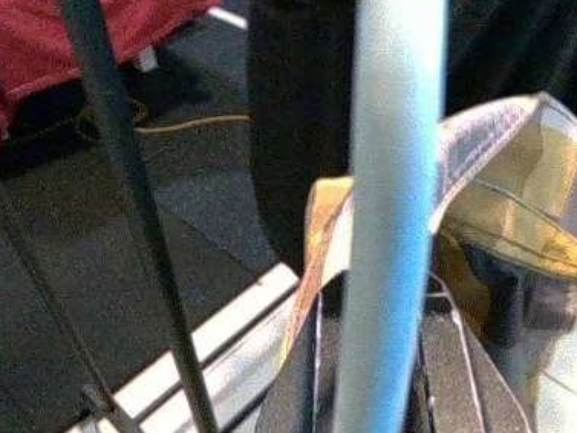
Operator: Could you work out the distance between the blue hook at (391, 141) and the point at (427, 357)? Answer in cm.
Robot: 3.2 centimeters
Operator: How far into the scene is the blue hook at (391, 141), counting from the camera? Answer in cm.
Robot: 5.9 centimeters
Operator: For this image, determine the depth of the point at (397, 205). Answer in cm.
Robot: 6.0 centimeters
